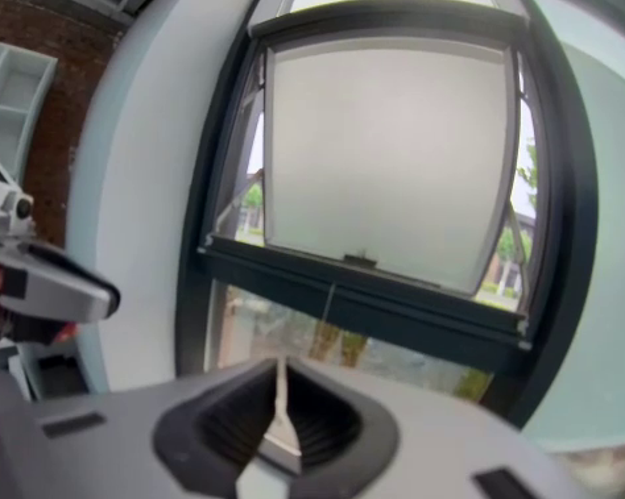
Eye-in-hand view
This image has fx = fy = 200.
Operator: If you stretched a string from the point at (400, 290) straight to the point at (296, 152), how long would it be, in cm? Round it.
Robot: 59 cm
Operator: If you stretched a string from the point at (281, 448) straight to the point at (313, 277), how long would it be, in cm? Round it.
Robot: 68 cm
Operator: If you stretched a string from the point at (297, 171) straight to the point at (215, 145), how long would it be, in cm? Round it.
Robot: 31 cm
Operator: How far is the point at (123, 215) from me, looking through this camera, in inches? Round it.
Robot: 14 in
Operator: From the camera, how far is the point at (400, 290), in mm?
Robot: 363 mm
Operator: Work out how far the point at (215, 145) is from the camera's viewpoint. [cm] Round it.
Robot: 52 cm
